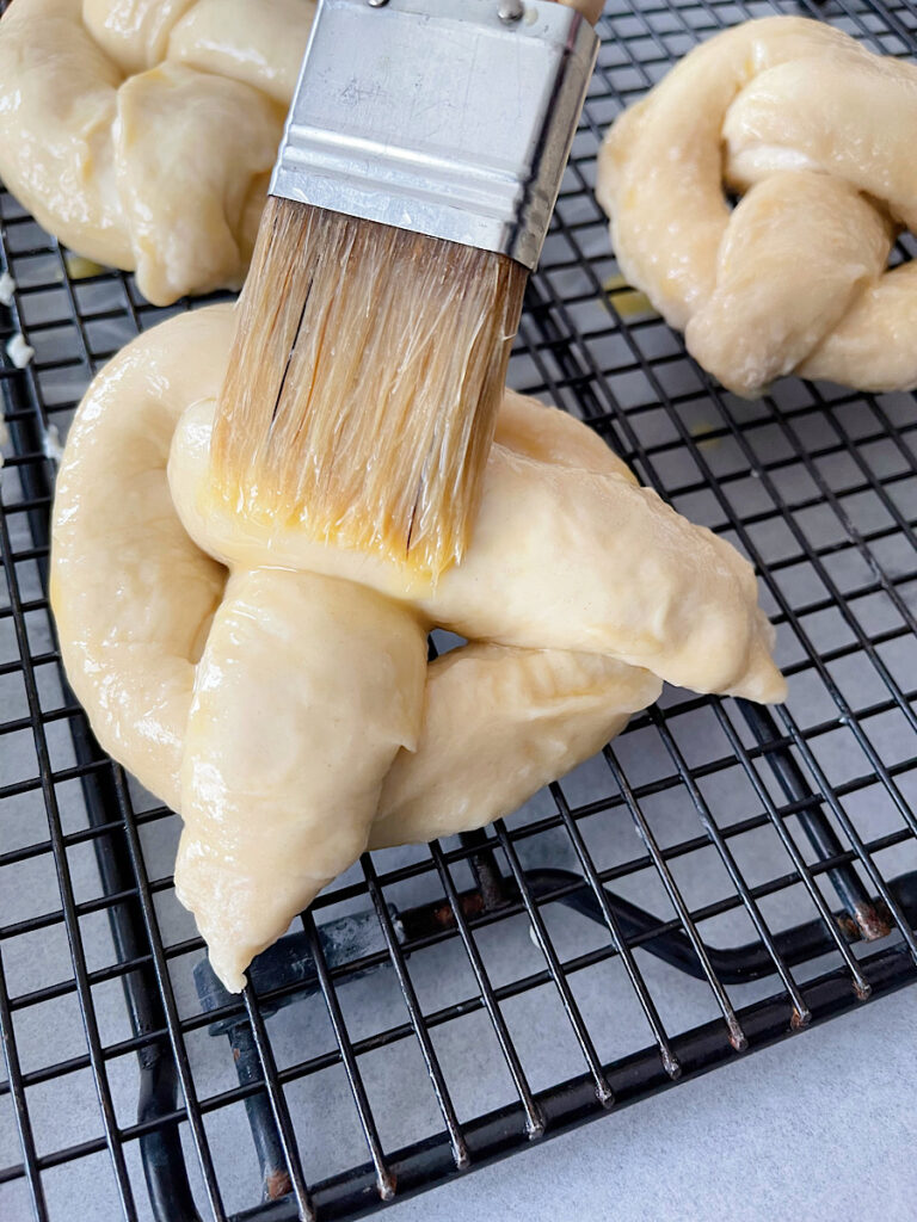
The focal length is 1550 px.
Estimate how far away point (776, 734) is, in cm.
26.8
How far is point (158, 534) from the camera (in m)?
0.24
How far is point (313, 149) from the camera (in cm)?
20.4
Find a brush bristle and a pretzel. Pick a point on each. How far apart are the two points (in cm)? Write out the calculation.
Brush bristle: pixel (367, 382), depth ~ 20.8 cm
Pretzel: pixel (345, 637), depth ~ 21.8 cm
Offset in the image plane ~ 3.5 cm
Depth offset = 21.8 - 20.8 = 1.0 cm
Distance = sqrt(offset in the image plane**2 + depth offset**2) = sqrt(3.5**2 + 1.0**2) = 3.6 cm
